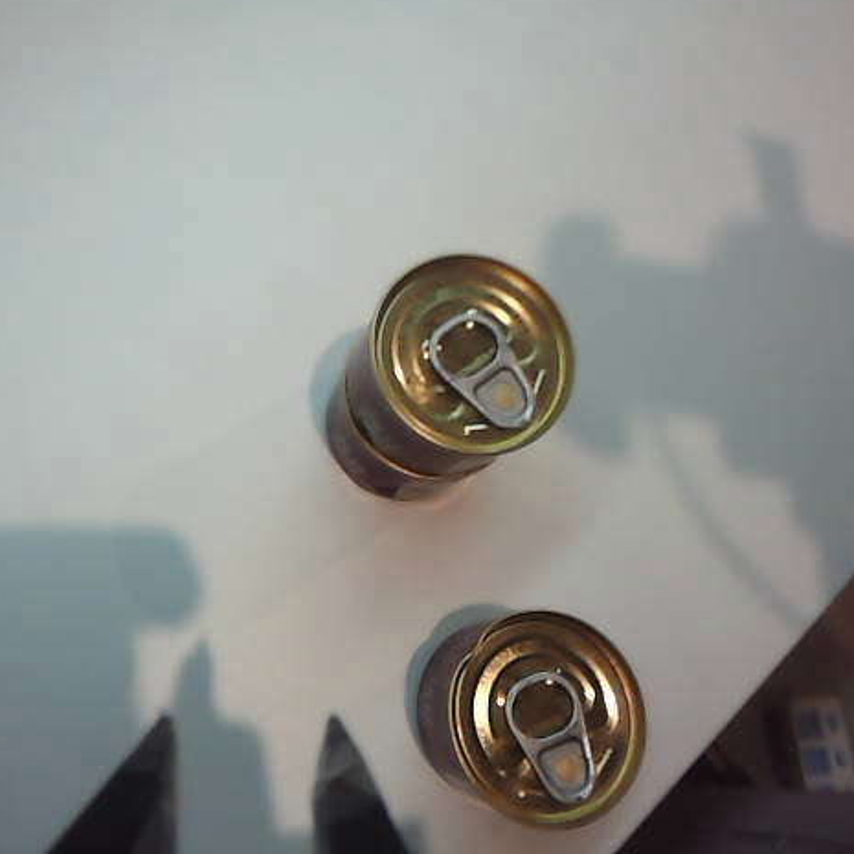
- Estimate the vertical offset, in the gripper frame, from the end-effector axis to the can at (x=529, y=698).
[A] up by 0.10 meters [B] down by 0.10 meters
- B
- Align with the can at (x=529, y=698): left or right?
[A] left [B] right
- B
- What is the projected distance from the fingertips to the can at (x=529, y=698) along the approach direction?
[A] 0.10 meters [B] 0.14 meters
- A
